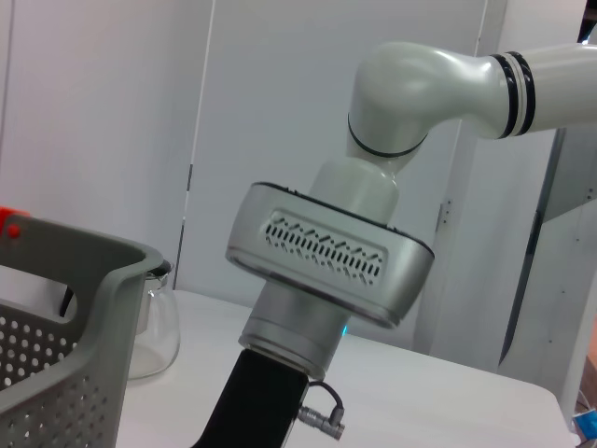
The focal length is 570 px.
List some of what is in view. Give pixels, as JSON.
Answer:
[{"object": "clear glass flask", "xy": [154, 326]}]

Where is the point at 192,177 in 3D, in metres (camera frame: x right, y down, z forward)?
(-0.154, -0.077, 0.878)

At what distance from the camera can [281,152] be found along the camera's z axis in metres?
0.845

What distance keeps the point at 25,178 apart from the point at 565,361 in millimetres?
1443

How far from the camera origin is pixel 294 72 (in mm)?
830

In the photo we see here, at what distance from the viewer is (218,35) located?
845mm

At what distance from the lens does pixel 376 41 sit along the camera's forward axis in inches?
31.68

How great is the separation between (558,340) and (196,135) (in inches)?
45.75

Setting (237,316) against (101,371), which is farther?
(237,316)

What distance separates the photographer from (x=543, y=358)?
153.9 centimetres

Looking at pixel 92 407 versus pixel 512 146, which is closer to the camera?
pixel 92 407

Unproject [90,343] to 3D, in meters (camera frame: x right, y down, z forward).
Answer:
(-0.095, 0.055, 0.269)

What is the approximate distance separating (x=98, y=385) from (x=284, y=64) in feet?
2.077

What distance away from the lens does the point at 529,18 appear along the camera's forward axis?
0.797m

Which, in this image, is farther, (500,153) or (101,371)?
(500,153)

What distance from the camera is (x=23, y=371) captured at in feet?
1.260

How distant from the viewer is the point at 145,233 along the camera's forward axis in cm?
81.9

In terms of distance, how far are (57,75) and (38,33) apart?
46 millimetres
